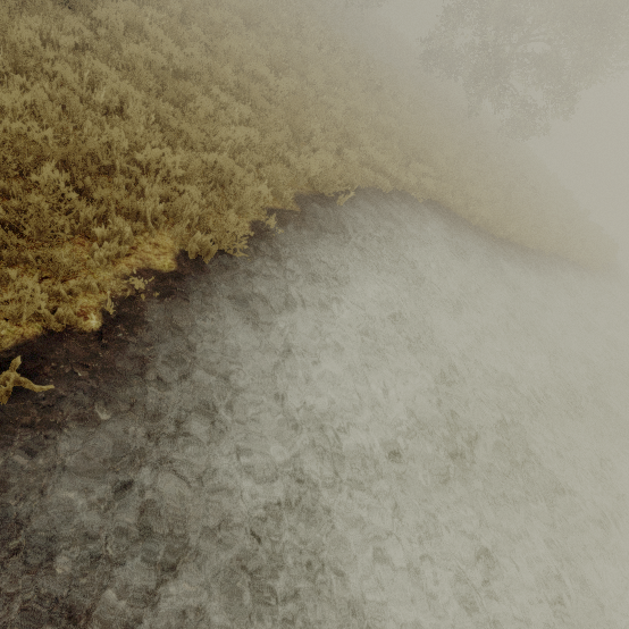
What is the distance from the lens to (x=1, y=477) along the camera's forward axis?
3.00 m

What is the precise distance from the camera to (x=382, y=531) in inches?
177

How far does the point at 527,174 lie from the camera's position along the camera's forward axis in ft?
83.2

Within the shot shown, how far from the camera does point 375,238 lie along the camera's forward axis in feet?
29.7

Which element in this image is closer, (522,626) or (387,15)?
(522,626)

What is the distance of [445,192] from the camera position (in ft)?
42.8

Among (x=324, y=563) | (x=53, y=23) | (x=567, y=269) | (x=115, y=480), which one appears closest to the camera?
(x=115, y=480)

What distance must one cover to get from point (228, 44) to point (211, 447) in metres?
11.3

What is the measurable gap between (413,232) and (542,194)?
18.0 metres

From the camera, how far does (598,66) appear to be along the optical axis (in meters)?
20.0

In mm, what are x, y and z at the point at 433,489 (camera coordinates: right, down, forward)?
(1762, 2610, 5313)

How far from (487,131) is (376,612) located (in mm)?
28986

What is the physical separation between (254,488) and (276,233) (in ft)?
15.3

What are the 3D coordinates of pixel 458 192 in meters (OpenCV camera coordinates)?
(5.41, -4.57, 13.83)

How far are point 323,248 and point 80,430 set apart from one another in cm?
542

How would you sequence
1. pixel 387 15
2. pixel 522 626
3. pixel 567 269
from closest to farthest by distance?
pixel 522 626, pixel 567 269, pixel 387 15

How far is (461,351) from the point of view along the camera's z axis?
806 cm

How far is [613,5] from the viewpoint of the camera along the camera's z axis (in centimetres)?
1822

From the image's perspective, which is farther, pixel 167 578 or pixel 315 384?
pixel 315 384

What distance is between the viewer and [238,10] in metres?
13.2

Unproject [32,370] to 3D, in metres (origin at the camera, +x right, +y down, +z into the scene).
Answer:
(-2.78, 0.56, 3.56)

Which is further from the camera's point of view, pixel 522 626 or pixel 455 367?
pixel 455 367

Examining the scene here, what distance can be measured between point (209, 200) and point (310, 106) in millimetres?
7048
